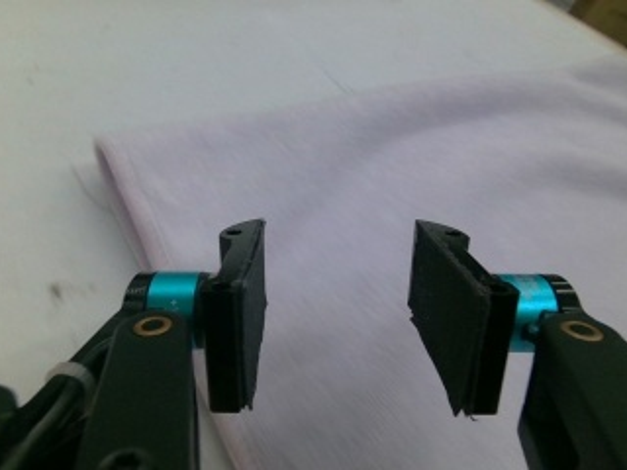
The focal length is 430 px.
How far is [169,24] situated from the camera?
241 mm

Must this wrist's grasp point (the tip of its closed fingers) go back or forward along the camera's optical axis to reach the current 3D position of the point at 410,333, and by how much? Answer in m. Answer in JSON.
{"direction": "forward", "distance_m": 0.035}

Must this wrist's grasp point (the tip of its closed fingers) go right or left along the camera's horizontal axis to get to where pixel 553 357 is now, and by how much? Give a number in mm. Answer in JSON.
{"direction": "right", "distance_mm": 31}

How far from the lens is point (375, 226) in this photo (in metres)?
0.18

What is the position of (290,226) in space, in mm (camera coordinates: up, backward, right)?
(3, -166, -9)

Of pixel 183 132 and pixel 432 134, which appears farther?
pixel 432 134

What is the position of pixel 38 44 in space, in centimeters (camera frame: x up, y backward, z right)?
(9.3, -20.0, -13.4)

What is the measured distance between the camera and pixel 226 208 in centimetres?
16.3

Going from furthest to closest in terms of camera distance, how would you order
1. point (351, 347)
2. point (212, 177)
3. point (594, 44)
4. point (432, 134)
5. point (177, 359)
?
point (594, 44) → point (432, 134) → point (212, 177) → point (351, 347) → point (177, 359)

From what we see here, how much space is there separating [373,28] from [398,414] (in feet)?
0.88

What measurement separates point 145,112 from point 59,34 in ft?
0.24

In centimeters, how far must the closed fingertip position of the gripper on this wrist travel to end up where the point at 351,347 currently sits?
4.0

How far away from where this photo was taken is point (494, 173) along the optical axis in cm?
22.5

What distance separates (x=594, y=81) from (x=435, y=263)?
33.4cm

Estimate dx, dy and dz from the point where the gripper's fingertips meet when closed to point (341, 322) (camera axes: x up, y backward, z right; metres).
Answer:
(-0.022, -0.031, 0.004)

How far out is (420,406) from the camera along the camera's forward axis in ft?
0.43

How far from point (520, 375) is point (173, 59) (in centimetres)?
21.2

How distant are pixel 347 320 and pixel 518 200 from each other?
0.12 meters

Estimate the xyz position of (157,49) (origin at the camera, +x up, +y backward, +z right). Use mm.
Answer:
(98, -221, -82)

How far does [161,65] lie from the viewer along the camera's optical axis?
213 millimetres

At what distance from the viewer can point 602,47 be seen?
405 millimetres

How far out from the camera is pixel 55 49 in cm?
20.1

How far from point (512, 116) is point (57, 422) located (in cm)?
28.2

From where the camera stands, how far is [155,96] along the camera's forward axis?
7.71 inches

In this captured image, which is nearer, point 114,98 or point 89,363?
point 89,363

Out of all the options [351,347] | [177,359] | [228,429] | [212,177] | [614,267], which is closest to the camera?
[177,359]

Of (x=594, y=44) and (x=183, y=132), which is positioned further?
(x=594, y=44)
